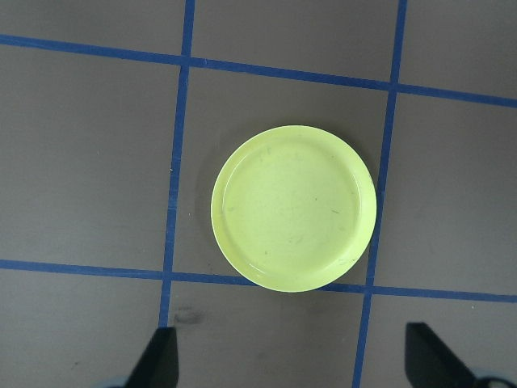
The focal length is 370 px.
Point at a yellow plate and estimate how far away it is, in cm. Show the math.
Pixel: (295, 205)
Edges: (293, 125), (293, 291)
Apparent size = 291 - 125 = 166 px
Actual size ≈ 18.7 cm
Depth = focal length × actual size / apparent size = 370 × 18.7 / 166 = 41.7 cm
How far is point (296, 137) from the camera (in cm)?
41.3
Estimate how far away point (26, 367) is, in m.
0.419
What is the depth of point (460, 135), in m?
0.441
